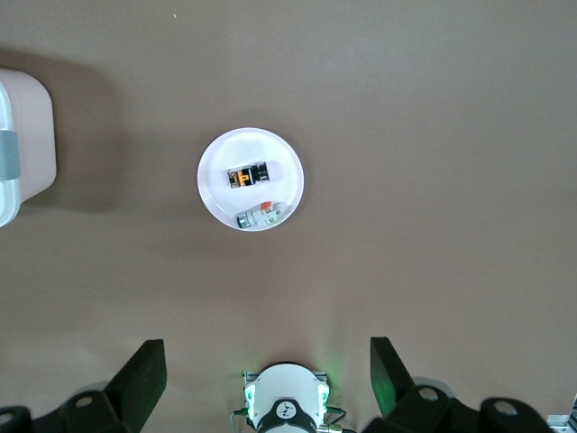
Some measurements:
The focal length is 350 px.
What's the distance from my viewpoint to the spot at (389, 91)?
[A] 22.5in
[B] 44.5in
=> A
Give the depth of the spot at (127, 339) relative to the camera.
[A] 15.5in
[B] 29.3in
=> B
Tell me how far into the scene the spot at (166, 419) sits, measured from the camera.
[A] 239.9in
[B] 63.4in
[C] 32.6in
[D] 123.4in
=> C
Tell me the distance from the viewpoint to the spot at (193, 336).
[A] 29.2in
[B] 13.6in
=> A
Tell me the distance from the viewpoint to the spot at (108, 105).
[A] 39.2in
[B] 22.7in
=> B
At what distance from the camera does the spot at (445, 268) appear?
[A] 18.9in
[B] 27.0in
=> B
